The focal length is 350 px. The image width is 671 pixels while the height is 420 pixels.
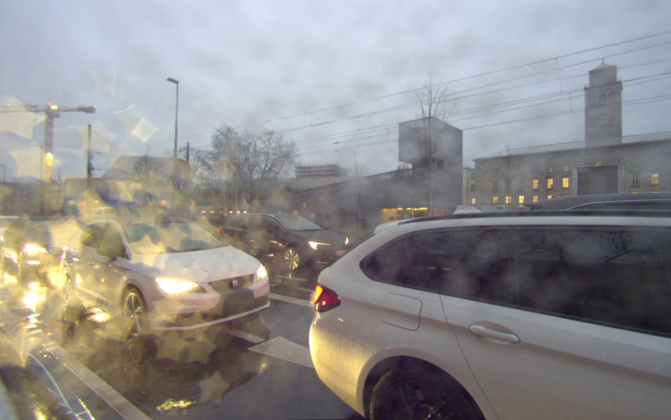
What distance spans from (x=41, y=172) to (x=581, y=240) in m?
49.0

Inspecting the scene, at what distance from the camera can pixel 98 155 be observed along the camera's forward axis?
32577 millimetres

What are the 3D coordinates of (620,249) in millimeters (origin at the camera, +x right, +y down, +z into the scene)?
(1340, 181, 1612)

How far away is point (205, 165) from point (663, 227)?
75492 millimetres

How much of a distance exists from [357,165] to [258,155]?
162 ft

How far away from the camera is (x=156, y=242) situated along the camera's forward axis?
6.70 m

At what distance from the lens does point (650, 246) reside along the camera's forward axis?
4.95 feet

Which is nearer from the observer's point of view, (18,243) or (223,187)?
(18,243)

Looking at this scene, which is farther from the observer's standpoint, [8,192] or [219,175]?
[219,175]

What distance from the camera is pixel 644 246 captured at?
5.08 feet

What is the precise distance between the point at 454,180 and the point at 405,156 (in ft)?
26.0

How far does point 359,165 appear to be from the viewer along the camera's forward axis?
25979mm

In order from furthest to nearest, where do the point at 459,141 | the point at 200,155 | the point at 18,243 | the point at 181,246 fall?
1. the point at 200,155
2. the point at 459,141
3. the point at 18,243
4. the point at 181,246

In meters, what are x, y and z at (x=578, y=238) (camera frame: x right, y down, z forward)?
(1.21, 0.14, 1.70)

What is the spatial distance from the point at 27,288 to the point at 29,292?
0.37 m

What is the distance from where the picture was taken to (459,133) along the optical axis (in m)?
48.6

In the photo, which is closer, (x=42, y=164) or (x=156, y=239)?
(x=156, y=239)

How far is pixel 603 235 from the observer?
165 cm

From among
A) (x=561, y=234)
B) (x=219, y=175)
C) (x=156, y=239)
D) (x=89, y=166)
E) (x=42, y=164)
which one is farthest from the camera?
(x=219, y=175)

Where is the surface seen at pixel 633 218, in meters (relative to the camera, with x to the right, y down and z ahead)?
(1.35, 0.04, 1.56)

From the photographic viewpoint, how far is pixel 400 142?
148 ft

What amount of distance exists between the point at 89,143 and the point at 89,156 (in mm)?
1233

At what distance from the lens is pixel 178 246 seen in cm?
606
